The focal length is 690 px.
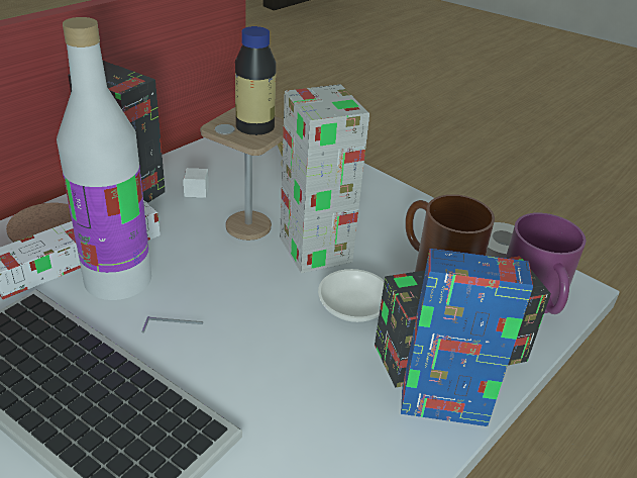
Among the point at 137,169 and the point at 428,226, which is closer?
the point at 137,169

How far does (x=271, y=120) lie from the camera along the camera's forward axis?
795mm

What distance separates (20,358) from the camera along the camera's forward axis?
0.677m

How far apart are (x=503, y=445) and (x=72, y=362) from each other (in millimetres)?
1088

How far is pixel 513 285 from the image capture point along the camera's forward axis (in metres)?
0.557

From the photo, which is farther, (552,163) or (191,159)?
(552,163)

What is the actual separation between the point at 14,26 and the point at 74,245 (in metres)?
0.285

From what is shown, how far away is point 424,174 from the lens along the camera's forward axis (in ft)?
7.825

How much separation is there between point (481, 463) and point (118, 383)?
1.015 metres

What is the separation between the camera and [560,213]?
2.238 metres

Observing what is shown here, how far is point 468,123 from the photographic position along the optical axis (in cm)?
271.5

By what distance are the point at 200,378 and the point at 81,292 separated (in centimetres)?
19.2

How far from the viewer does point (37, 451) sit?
598mm

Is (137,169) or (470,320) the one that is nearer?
(470,320)

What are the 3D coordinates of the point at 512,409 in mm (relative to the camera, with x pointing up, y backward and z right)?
(-170, -682, 193)

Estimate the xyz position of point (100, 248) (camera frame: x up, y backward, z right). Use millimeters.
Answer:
(-10, -730, -230)

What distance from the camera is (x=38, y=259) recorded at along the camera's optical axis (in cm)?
76.9

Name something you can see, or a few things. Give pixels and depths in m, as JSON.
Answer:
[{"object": "mug", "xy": [549, 263], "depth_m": 0.755}, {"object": "box", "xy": [463, 336], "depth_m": 0.597}, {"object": "cube", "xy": [196, 183], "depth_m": 0.932}]
